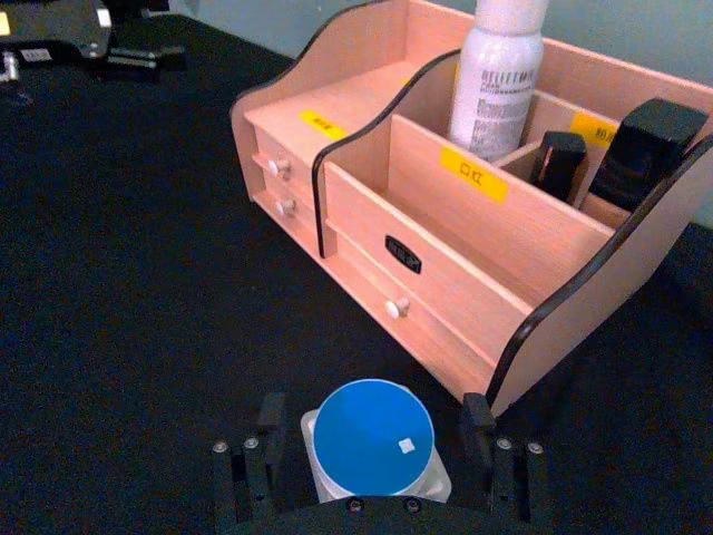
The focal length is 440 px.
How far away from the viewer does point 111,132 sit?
0.496 m

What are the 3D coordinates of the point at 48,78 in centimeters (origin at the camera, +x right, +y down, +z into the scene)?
(-42.3, -26.2, 60.3)

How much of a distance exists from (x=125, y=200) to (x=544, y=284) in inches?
14.37

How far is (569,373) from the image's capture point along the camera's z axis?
10.68 inches

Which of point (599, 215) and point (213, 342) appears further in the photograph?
point (213, 342)

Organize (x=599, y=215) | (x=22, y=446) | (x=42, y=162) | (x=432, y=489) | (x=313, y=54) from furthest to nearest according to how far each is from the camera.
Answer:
(x=42, y=162) > (x=313, y=54) > (x=22, y=446) > (x=599, y=215) > (x=432, y=489)

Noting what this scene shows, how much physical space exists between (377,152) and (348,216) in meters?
0.054

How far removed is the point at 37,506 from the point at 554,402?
0.945ft

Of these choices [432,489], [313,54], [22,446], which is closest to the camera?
[432,489]

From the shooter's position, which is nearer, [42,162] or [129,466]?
[129,466]

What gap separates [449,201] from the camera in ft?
0.936

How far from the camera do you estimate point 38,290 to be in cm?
33.0

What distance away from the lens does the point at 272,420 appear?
0.146 meters

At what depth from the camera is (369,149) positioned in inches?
11.76

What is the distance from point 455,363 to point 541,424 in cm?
5.8

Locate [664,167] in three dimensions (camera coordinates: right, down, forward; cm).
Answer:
(14.0, -4.5, 19.6)

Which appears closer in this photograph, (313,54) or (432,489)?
(432,489)

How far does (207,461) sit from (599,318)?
0.251 metres

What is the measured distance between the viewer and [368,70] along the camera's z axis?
0.398m

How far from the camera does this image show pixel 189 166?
445 millimetres

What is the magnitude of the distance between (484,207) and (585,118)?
0.075 m

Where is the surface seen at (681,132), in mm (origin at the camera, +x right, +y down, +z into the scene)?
(144, -60, 191)

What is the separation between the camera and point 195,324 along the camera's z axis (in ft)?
1.002
